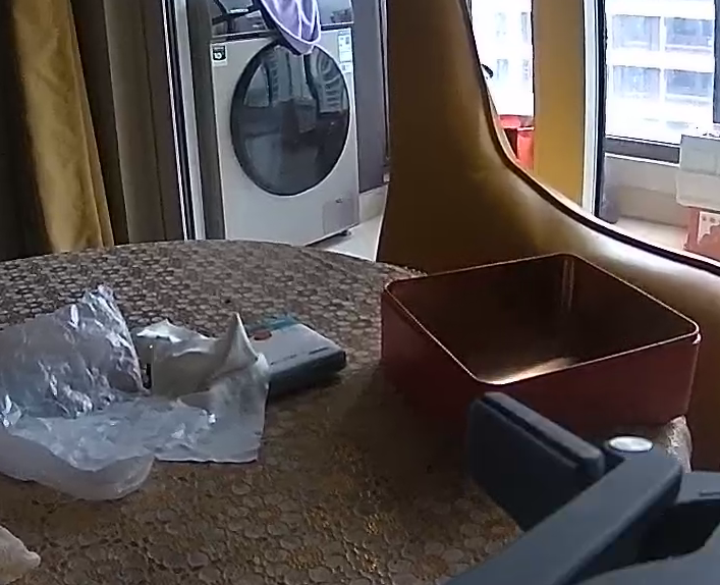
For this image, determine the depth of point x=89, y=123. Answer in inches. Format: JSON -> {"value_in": 69.9}
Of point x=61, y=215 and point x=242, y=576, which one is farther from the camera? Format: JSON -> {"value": "point x=61, y=215"}
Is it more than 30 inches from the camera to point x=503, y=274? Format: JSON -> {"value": false}
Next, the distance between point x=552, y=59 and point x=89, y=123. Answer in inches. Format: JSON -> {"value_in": 46.7}
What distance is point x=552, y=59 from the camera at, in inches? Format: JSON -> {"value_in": 44.0}
